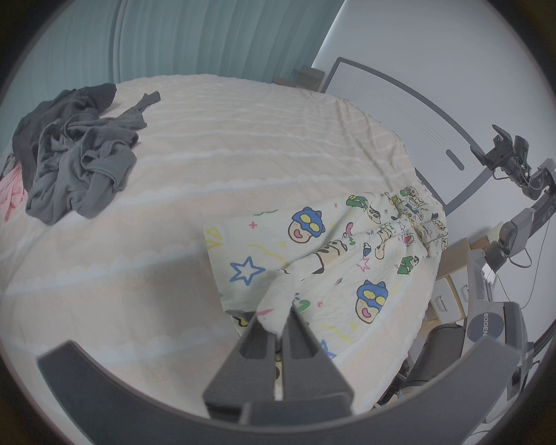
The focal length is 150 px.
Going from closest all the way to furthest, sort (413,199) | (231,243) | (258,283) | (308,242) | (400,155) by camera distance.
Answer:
(258,283), (231,243), (308,242), (413,199), (400,155)

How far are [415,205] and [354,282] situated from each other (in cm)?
34.3

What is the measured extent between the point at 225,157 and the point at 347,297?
248 mm

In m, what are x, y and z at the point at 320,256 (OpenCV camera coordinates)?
(0.038, 0.030, 0.128)

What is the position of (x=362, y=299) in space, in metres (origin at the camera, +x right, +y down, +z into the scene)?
(0.084, 0.076, 0.126)

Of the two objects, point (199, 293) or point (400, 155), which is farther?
point (400, 155)

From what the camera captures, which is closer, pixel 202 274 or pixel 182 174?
pixel 202 274

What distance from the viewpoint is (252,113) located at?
1.203 ft

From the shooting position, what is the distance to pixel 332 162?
32.3 cm

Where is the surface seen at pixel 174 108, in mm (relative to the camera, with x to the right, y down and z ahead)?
(-271, -300, 286)

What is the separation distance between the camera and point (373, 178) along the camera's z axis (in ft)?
1.21

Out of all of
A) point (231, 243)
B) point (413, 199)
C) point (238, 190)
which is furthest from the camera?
point (413, 199)

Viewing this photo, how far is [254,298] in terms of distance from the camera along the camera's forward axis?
0.345 feet

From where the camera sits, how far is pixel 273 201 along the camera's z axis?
0.645 feet

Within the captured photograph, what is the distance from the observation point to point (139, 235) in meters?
0.12

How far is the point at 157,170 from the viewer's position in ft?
0.55

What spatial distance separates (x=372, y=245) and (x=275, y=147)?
0.801 ft

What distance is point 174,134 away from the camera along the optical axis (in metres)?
0.22

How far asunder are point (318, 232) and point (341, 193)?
0.14 meters

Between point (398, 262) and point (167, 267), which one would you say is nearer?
point (167, 267)

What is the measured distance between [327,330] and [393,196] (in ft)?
1.25

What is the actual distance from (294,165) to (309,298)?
0.741ft

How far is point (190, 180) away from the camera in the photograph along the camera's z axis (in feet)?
0.57
